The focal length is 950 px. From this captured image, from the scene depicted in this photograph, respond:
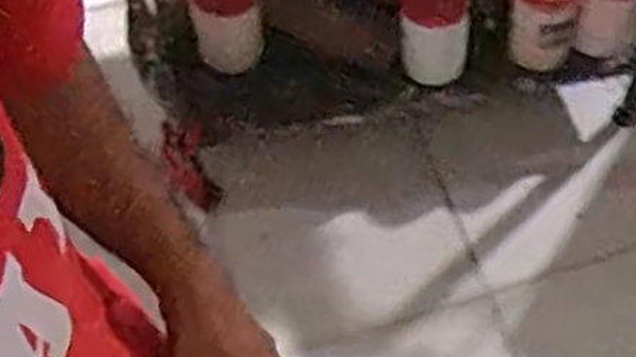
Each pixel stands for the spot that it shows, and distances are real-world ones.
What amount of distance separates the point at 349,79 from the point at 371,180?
7.27 inches

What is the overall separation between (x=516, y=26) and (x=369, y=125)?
298 millimetres

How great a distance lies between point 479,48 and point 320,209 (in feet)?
1.26

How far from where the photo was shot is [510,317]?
1527mm

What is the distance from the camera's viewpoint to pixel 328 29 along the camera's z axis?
5.152 feet

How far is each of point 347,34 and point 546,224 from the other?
0.46 metres

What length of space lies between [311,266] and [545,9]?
55.4 centimetres

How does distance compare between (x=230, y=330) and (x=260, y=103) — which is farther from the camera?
(x=260, y=103)

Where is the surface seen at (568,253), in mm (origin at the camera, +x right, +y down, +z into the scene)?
(423, 125, 1579)

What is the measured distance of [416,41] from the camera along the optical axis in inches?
58.93

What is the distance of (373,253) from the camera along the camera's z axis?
1.58m

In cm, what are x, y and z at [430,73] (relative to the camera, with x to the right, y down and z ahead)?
(17.8, -16.6, 151.0)

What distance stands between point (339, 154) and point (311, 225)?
0.13m

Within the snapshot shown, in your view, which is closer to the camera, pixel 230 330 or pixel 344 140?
pixel 230 330

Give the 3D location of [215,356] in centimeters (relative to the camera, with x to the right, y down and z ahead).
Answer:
(-6.6, 11.6, 62.4)

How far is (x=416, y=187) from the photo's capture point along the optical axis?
161.5 centimetres

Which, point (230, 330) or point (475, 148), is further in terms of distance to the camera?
point (475, 148)

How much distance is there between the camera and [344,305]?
154.7cm

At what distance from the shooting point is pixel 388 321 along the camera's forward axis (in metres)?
1.53

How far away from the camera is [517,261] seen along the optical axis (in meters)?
1.56

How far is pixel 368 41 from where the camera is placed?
1.55 meters
